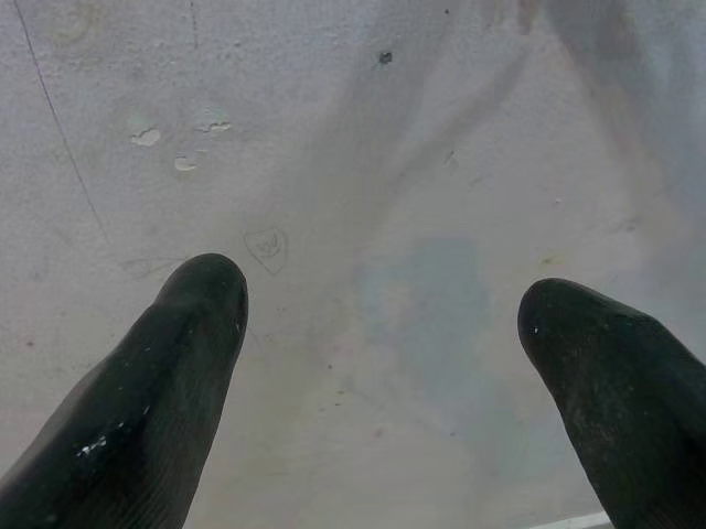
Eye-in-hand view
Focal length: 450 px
- depth at the spot at pixel [477, 435] (cm): 53.2
- depth at the spot at pixel [632, 250] (cm): 40.0
- depth at the spot at pixel [523, 207] (cm): 35.1
- depth at the spot at pixel [420, 154] (cm): 31.1
- depth at the spot at pixel [27, 460] (cm): 5.6
